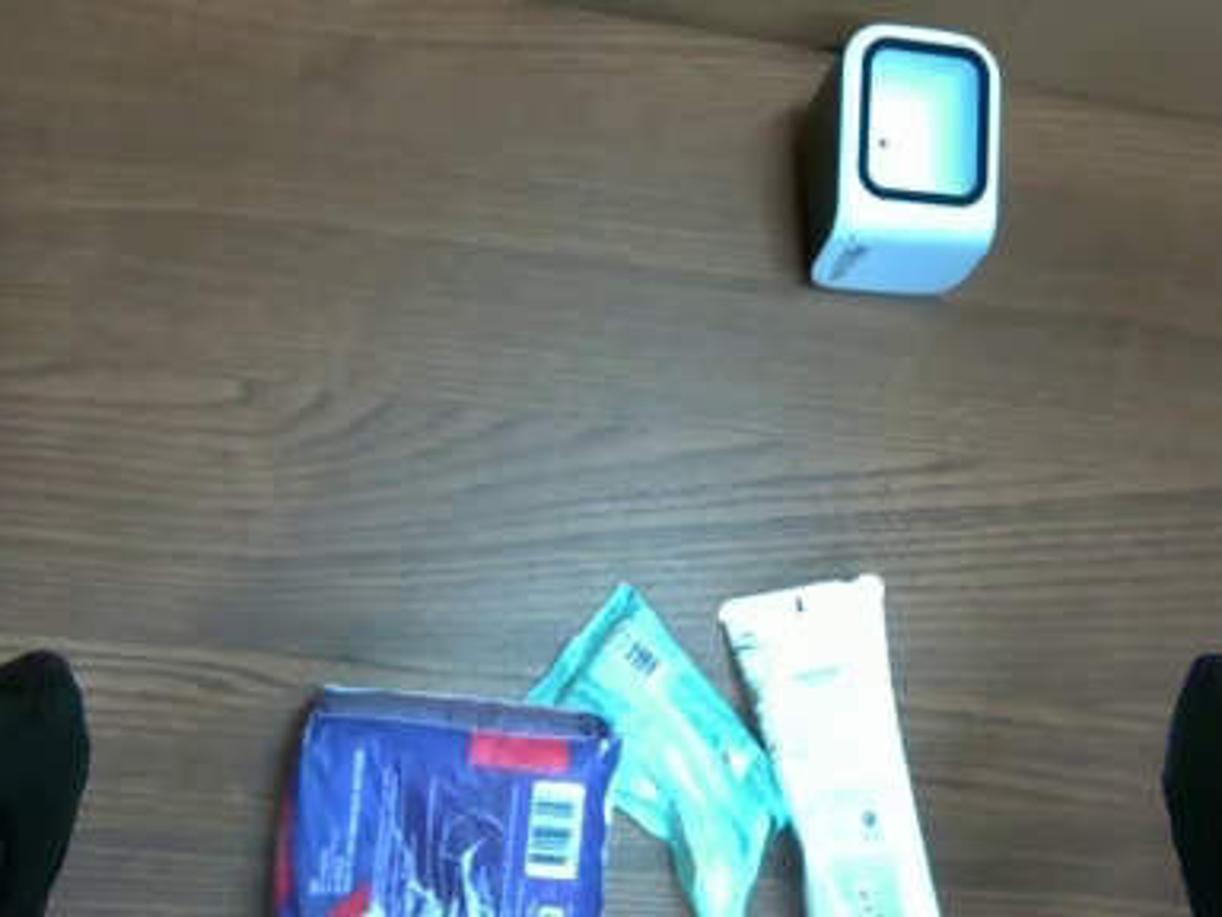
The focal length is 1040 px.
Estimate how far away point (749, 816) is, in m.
0.434
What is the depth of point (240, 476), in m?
0.473
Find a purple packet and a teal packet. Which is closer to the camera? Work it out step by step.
Purple packet: pixel (453, 788), depth: about 38.1 cm
Teal packet: pixel (692, 788), depth: about 43.4 cm
Comparison: 38.1 < 43.4
Answer: purple packet
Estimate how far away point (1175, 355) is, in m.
0.607
